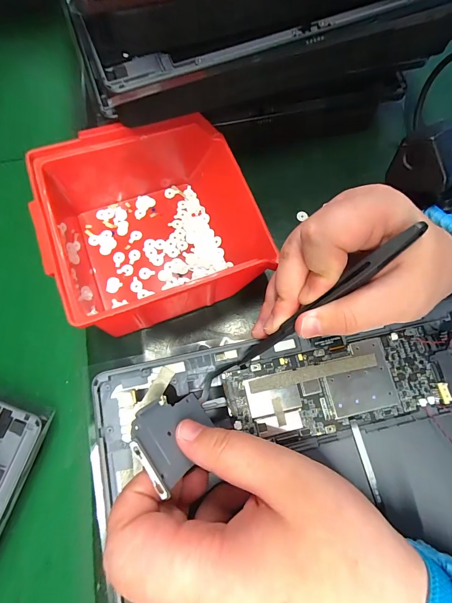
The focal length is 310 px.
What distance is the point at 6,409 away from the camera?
19.9cm

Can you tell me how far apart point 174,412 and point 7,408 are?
125 millimetres

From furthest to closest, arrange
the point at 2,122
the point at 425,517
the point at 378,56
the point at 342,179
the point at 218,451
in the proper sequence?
1. the point at 2,122
2. the point at 342,179
3. the point at 378,56
4. the point at 425,517
5. the point at 218,451

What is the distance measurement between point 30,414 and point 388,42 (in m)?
0.331

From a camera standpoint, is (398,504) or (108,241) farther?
(108,241)

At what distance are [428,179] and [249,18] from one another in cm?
13.8

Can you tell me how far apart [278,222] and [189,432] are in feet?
0.609

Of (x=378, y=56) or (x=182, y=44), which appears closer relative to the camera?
(x=182, y=44)

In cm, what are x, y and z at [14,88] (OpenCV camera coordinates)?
(-37.8, -38.0, 55.3)

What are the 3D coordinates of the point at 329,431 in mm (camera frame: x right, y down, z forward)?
(57, 72, 171)

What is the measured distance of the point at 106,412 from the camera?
0.557 ft

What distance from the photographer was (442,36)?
214 mm

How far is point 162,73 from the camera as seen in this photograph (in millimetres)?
180

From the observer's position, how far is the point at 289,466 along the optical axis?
4.73 inches

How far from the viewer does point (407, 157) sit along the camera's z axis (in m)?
0.171

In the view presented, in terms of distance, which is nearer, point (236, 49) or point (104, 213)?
point (236, 49)

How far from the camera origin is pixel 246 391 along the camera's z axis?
17.6 cm

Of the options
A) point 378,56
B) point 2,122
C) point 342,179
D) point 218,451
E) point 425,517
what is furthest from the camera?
point 2,122

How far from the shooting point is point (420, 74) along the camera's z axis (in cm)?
25.2

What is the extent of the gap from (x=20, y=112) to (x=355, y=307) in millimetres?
715

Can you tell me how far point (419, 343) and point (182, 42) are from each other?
226 mm

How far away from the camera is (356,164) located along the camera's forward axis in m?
0.281

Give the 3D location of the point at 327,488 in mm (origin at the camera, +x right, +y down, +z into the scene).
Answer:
(38, 69, 115)
